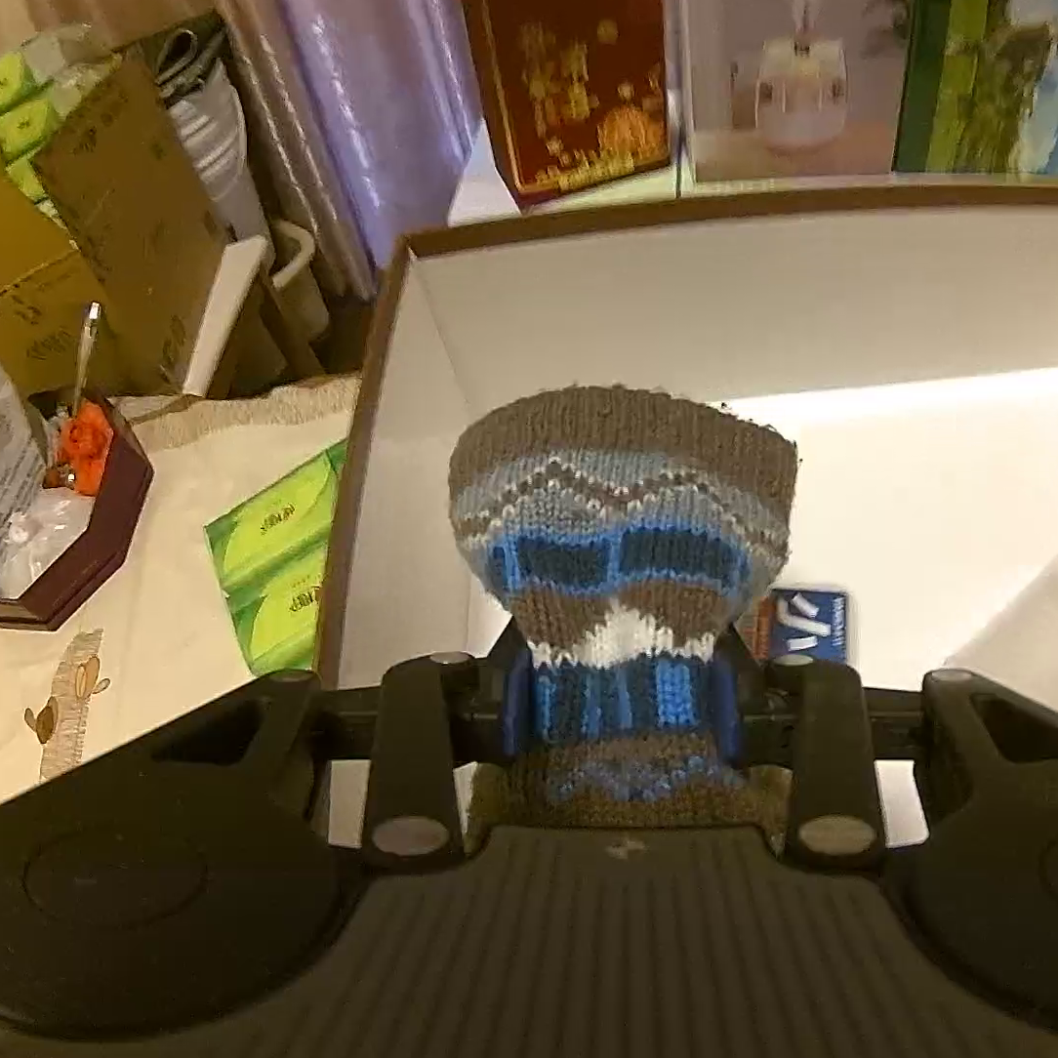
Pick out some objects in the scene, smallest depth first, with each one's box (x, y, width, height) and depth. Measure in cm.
- small blue box: [764, 588, 85, 75]; 23.9 cm
- green tissue pack: [205, 442, 141, 233]; 52.6 cm

